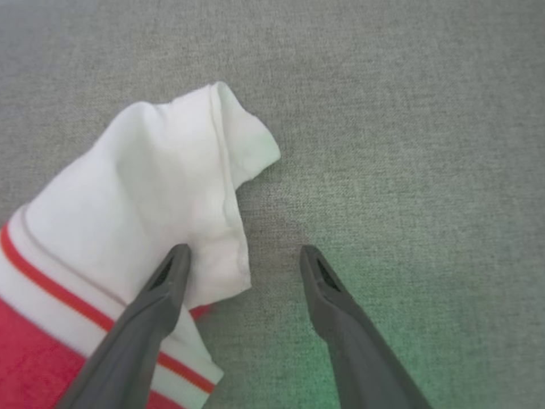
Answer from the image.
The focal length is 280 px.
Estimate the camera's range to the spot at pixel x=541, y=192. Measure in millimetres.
I'd say 119 millimetres.
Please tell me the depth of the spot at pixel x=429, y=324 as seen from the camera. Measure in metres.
The camera is 0.11 metres from the spot at pixel x=429, y=324.
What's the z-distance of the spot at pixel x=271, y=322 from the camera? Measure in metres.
Maybe 0.10 metres.
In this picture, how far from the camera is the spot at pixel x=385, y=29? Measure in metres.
I'd estimate 0.14 metres.
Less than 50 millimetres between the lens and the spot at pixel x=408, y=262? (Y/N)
N
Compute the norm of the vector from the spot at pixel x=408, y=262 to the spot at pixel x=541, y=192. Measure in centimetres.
That's roughly 6 centimetres.
